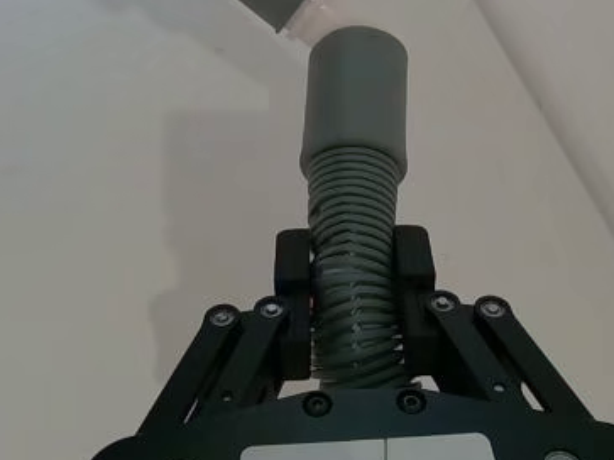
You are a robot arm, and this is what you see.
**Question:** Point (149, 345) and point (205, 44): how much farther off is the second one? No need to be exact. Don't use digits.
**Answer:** Fifty millimetres

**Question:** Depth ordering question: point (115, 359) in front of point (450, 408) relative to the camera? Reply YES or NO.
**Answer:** NO

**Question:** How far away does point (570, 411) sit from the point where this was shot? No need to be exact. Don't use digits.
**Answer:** One hundred twenty-seven millimetres

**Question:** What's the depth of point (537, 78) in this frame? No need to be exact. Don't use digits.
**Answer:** Three hundred forty-four millimetres

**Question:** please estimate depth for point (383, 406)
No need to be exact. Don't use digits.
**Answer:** One hundred twenty-two millimetres

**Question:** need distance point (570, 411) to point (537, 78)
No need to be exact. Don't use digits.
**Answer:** Two hundred fifty-five millimetres

